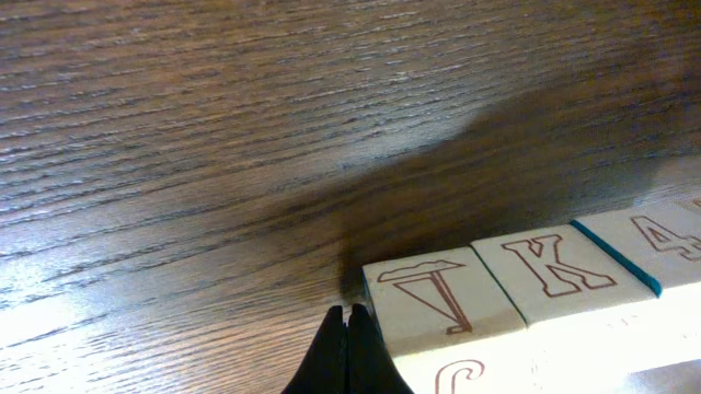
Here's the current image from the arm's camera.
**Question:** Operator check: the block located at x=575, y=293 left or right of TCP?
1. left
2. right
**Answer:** 2

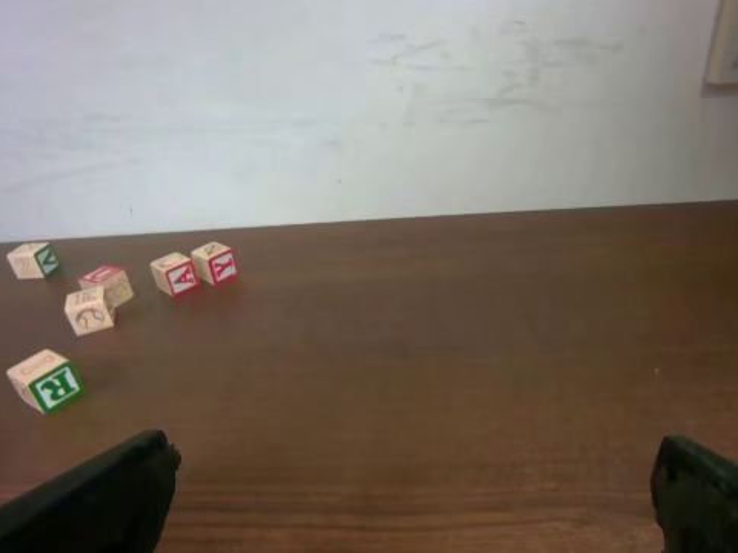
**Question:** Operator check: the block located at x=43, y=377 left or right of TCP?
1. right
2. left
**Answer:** 2

